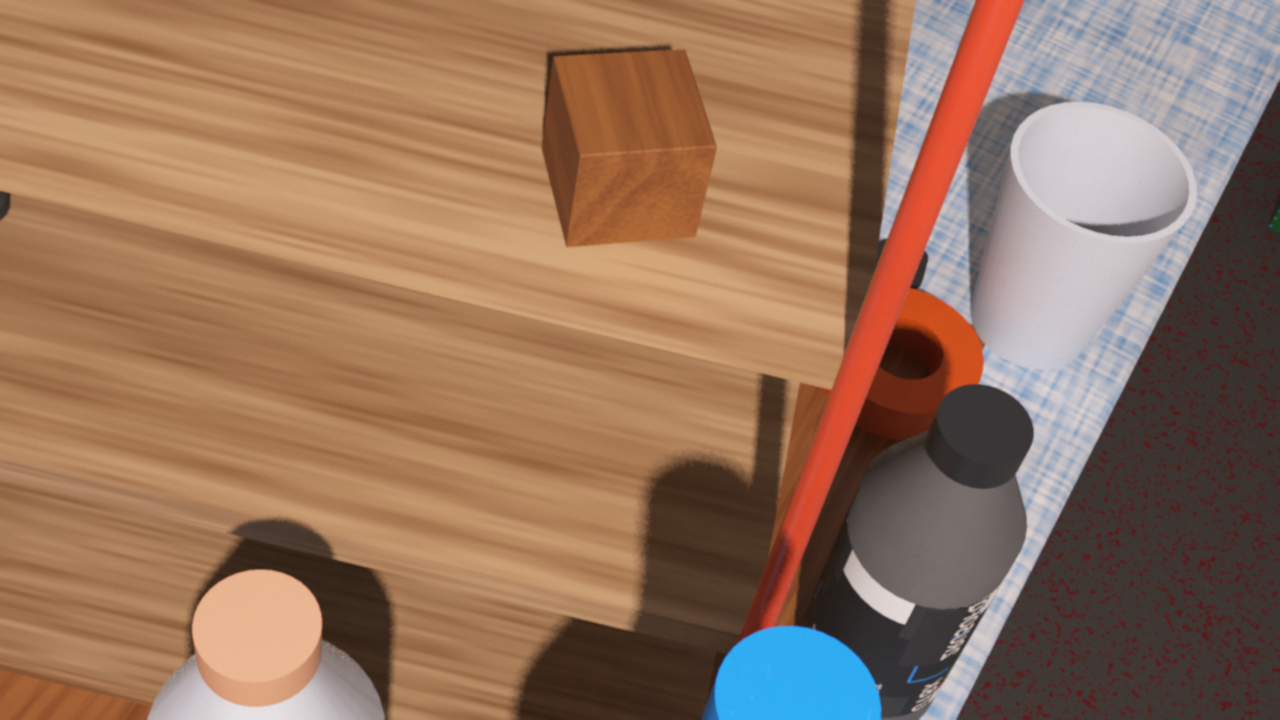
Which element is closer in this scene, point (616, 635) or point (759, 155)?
point (759, 155)

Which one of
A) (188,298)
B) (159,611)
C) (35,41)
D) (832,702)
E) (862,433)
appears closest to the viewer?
(832,702)

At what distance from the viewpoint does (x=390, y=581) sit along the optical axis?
64.7 cm

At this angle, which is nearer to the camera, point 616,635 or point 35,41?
point 35,41

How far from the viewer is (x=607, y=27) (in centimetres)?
45.4

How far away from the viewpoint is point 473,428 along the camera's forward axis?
21.00 inches

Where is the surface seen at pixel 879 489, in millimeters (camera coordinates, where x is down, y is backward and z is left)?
(41, -568, -76)

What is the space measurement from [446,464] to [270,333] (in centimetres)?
7.1

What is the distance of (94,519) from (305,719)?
238 millimetres

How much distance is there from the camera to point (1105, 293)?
713 mm

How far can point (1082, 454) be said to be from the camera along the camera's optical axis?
74.0 centimetres

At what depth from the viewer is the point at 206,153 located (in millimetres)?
411

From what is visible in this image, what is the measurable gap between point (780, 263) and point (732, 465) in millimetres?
135

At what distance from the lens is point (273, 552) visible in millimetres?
648

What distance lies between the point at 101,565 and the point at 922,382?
326mm

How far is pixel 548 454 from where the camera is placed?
53.1 cm

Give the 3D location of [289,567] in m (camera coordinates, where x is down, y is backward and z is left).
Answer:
(0.075, -0.645, 0.127)
